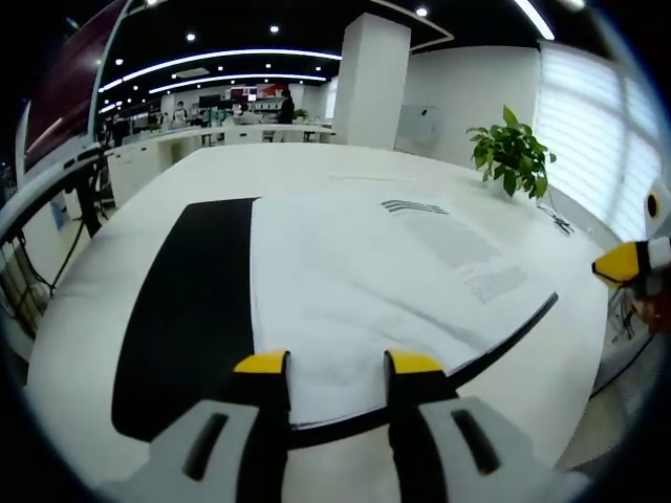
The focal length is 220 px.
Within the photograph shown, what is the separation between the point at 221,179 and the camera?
387 mm

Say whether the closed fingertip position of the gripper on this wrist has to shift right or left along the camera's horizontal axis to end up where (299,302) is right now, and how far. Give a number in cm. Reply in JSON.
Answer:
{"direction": "left", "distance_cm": 3.2}

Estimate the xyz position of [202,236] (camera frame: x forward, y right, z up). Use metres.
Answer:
(0.215, -0.152, 0.017)

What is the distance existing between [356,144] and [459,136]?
140.8 centimetres

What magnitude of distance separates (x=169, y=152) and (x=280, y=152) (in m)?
2.257

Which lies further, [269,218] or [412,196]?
[412,196]

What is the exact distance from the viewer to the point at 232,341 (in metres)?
0.123

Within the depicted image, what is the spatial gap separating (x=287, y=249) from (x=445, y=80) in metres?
3.657

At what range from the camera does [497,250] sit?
0.255 m

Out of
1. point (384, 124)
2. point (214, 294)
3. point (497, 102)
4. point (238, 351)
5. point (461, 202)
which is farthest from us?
point (384, 124)

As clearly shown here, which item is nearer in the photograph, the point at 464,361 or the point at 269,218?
the point at 464,361

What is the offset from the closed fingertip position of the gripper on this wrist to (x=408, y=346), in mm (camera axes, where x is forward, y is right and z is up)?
(15, 43, -4)

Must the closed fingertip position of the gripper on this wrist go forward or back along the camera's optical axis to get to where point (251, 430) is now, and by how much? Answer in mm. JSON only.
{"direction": "back", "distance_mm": 73}

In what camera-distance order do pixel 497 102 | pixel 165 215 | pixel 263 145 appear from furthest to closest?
pixel 497 102, pixel 263 145, pixel 165 215

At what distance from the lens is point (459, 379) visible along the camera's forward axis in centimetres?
11.5

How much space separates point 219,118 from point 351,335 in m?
6.039

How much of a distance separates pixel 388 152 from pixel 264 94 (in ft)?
21.856

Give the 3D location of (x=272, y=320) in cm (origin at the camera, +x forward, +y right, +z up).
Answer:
(14.1, -4.5, -4.7)

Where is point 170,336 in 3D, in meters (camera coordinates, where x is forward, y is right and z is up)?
(0.111, -0.116, -0.059)

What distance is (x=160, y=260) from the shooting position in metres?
0.171

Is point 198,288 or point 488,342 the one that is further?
point 198,288

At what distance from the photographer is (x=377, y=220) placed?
0.911 ft

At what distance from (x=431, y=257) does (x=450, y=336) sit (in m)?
0.102

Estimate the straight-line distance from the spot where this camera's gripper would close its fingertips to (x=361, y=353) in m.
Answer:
0.016

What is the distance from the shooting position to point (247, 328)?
0.134m

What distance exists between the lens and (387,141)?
109.04 inches

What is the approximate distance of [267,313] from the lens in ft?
0.474
